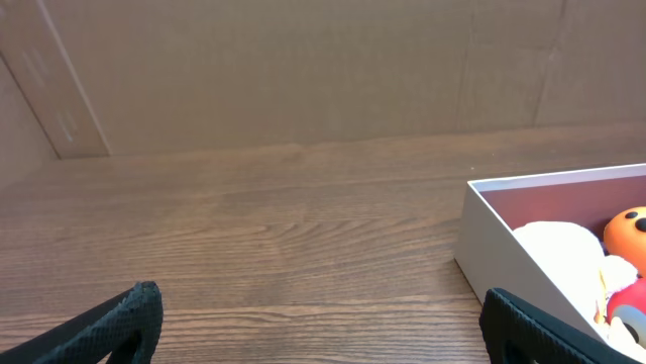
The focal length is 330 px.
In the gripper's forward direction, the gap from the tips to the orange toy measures 16.3 centimetres.
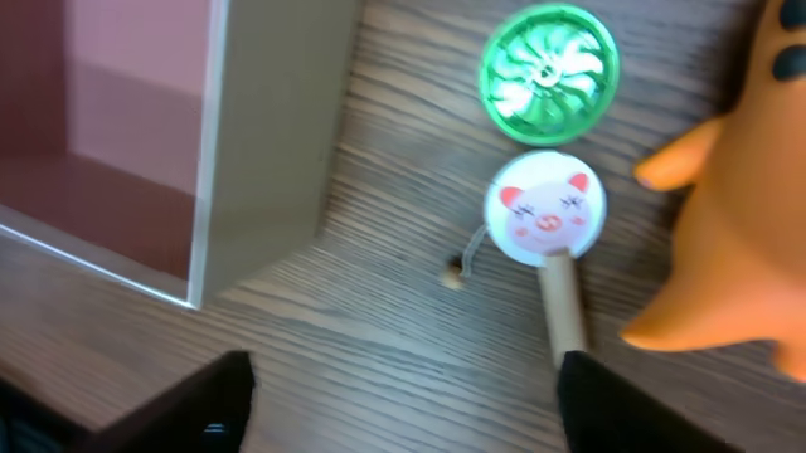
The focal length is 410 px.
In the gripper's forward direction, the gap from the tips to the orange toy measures 3.3 centimetres.
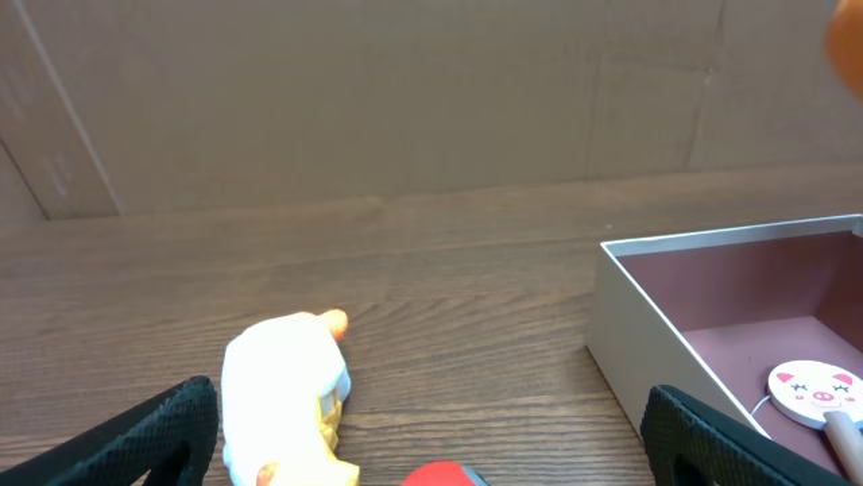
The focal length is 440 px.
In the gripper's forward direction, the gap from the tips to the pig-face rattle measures 13.7 centimetres.
